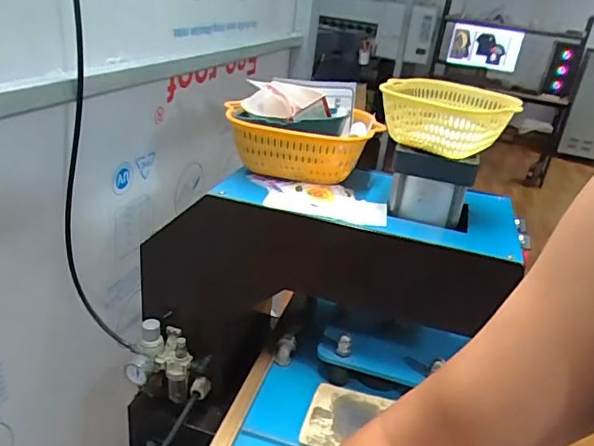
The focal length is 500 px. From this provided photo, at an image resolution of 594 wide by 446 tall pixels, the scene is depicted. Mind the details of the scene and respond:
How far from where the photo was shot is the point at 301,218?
2.262 ft

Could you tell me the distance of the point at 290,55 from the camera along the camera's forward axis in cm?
144.4

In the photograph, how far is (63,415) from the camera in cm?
83.9

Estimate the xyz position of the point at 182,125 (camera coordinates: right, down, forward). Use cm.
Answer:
(-24.8, -21.1, 109.2)

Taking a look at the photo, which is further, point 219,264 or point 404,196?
point 219,264

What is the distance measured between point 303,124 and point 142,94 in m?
0.307

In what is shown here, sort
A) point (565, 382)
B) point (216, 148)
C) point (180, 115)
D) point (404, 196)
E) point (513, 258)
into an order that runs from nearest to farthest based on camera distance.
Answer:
1. point (565, 382)
2. point (513, 258)
3. point (404, 196)
4. point (180, 115)
5. point (216, 148)

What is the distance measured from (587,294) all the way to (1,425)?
795 millimetres

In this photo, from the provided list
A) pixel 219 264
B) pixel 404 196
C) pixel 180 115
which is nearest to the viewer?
pixel 404 196

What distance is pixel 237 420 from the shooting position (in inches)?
28.01

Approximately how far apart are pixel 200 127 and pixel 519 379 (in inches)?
38.78

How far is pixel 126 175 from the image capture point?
884 mm

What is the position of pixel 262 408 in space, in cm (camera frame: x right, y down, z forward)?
(-5.0, 27.0, 73.2)

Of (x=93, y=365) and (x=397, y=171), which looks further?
(x=93, y=365)

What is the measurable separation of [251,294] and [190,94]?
1.455 ft

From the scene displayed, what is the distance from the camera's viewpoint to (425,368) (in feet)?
2.547

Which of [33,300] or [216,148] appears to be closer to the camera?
[33,300]

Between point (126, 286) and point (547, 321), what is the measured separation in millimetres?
817

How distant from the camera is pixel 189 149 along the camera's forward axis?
1213mm

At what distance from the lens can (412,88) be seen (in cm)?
73.9

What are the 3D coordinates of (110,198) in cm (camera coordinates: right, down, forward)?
(-32.6, -4.2, 88.0)

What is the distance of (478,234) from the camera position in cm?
68.3

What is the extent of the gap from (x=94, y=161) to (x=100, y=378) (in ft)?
1.204
